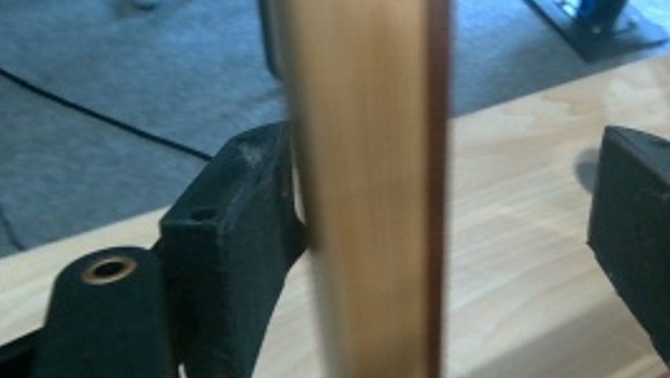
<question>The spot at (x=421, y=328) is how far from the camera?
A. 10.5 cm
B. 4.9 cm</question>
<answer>A</answer>
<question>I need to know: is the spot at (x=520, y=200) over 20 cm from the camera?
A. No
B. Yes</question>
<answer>B</answer>
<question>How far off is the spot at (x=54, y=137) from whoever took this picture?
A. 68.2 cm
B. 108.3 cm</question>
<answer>B</answer>
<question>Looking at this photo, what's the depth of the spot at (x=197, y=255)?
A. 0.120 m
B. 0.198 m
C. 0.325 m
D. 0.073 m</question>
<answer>D</answer>
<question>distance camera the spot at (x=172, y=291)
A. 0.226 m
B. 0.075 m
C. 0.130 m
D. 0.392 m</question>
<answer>B</answer>
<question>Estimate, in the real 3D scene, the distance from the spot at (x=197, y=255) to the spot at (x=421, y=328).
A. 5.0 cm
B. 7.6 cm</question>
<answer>A</answer>
